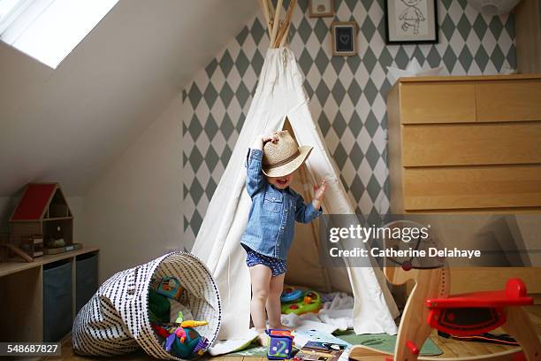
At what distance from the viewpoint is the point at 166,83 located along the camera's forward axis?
10.8 feet

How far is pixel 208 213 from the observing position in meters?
2.93

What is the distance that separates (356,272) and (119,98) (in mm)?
1757

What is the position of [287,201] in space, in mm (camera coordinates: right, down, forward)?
(92, 111, 2502)

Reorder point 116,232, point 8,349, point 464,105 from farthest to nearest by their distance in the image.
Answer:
point 116,232
point 464,105
point 8,349

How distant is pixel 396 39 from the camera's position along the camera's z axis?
11.6 ft

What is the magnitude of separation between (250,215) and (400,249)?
798mm

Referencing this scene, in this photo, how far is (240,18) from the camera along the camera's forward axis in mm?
3482

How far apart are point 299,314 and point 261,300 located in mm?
537

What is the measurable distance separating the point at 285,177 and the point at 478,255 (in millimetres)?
1434

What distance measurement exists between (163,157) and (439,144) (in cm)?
198

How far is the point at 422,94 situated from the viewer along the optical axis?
3002 mm

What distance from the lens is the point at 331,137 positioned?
3547 mm

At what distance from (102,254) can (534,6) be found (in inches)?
142

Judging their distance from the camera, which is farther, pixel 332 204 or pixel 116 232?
pixel 116 232

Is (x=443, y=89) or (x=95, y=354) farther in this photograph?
(x=443, y=89)

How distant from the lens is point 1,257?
7.46ft

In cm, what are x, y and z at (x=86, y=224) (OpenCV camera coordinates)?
(-139, 33, 352)

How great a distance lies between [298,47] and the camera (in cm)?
357

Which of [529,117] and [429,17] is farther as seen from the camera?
[429,17]

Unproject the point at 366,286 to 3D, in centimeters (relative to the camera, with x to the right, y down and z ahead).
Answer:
(52, 58, 255)

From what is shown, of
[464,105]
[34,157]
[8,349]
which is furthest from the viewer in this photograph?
[464,105]

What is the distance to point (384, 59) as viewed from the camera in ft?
11.7
